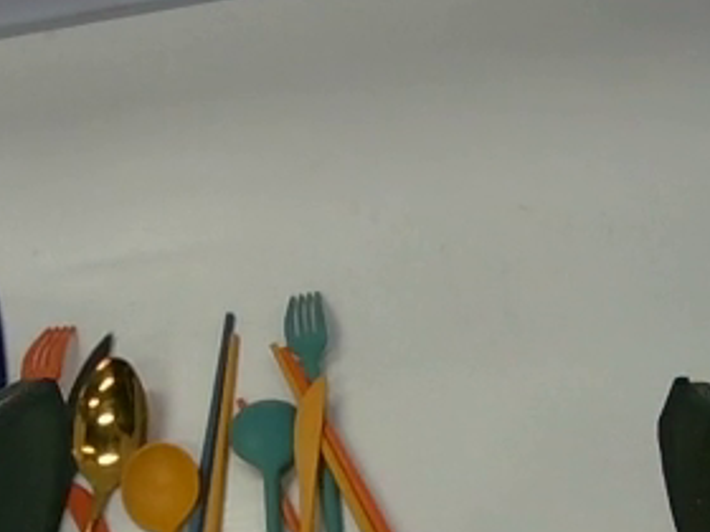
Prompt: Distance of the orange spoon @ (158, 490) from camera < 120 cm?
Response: yes

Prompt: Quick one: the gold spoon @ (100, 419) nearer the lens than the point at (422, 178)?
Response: yes

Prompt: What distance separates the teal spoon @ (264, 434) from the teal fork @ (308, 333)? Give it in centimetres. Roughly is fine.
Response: Roughly 6 cm in a straight line.

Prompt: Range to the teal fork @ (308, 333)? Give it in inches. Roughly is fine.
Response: It's roughly 21 in from the lens.

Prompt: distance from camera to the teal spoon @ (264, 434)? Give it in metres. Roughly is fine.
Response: The teal spoon @ (264, 434) sits about 0.51 m away.

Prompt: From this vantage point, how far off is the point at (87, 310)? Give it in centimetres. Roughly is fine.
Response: That's 59 cm.

